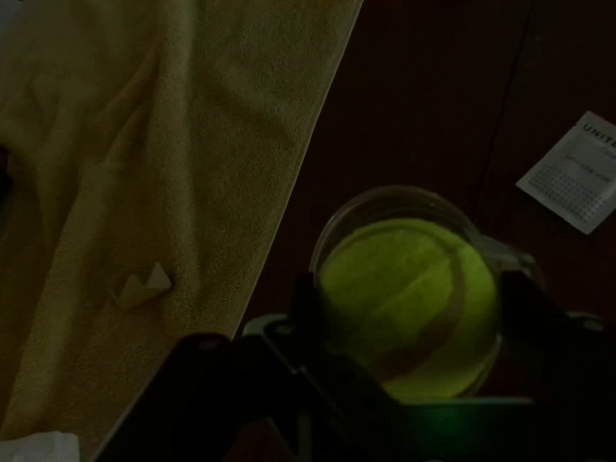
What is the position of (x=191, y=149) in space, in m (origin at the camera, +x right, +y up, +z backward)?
(-0.124, 0.087, -0.506)

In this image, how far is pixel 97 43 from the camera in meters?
0.643

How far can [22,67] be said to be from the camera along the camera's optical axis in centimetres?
68.5

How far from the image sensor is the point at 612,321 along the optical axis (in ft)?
1.001

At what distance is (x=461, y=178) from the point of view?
0.382m

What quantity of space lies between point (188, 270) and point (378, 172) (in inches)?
7.81

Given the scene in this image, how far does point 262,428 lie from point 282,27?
408 mm

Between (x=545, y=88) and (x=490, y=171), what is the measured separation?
0.271 feet

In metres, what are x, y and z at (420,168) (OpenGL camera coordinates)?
(0.096, 0.053, -0.400)

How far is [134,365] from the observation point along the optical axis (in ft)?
1.431

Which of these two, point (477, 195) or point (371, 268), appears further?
point (477, 195)

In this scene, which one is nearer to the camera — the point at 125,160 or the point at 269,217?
the point at 269,217

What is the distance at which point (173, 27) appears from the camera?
1.887ft

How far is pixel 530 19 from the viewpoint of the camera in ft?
1.327

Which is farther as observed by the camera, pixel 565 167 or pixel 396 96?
pixel 396 96

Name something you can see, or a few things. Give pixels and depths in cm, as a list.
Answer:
- packet (593, 172): 33.8 cm

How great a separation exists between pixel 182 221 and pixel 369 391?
16.03 inches

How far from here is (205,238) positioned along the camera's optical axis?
1.500 feet
